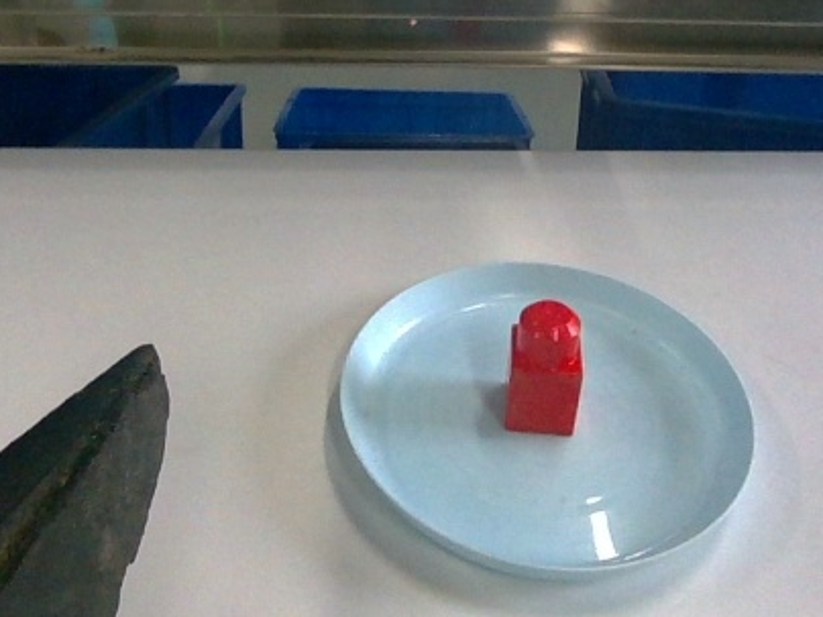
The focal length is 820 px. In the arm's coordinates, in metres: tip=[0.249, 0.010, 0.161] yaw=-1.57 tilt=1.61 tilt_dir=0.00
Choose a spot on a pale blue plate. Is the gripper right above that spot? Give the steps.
Pale blue plate: pixel (661, 495)
Going straight down, the gripper lands: below the picture
Gap right in the picture: about 0.088 m
Gap up in the picture: about 0.159 m
Picture right, in the arm's axes = (cos(yaw), sin(yaw)) = (cos(-1.57), sin(-1.57)) = (0.001, -1.000)
Picture up, in the arm's axes = (-sin(yaw), cos(yaw)) = (1.000, 0.001)
Move = gap right * picture right + gap up * picture up = 0.088 * (0.001, -1.000) + 0.159 * (1.000, 0.001) = (0.159, -0.088) m
Target = tip + move = (0.249, 0.010) + (0.159, -0.088) = (0.408, -0.078) m
Length of the move = sqrt(0.159^2 + (-0.088)^2) = 0.182 m
Lined up (within 0.02 m)? 0.182 >= 0.02, so no
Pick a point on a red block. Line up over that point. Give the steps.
Red block: pixel (546, 373)
Going straight down, the gripper lands: below the picture
Gap right in the picture: about 0.041 m
Gap up in the picture: about 0.191 m
Picture right, in the arm's axes = (cos(yaw), sin(yaw)) = (cos(-1.57), sin(-1.57)) = (0.001, -1.000)
Picture up, in the arm's axes = (-sin(yaw), cos(yaw)) = (1.000, 0.001)
Move = gap right * picture right + gap up * picture up = 0.041 * (0.001, -1.000) + 0.191 * (1.000, 0.001) = (0.191, -0.041) m
Target = tip + move = (0.249, 0.010) + (0.191, -0.041) = (0.440, -0.031) m
Length of the move = sqrt(0.191^2 + (-0.041)^2) = 0.195 m
Already lined up (within 0.02 m)? 0.195 >= 0.02, so no
